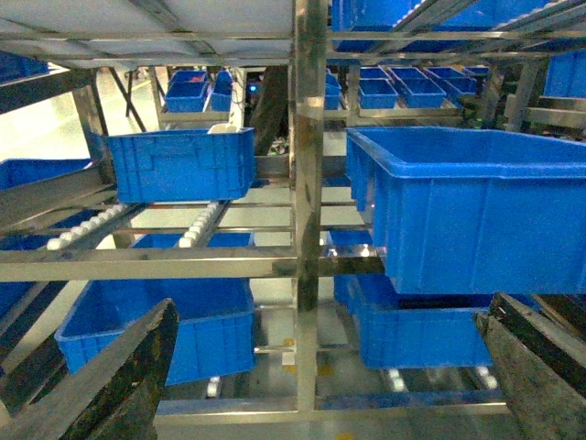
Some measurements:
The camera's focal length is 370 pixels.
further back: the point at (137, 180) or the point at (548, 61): The point at (548, 61)
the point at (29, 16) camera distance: 55.4 cm
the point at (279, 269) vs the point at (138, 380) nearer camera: The point at (138, 380)
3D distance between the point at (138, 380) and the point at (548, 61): 134.2 cm
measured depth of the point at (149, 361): 8.3 cm
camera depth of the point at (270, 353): 126.3 cm
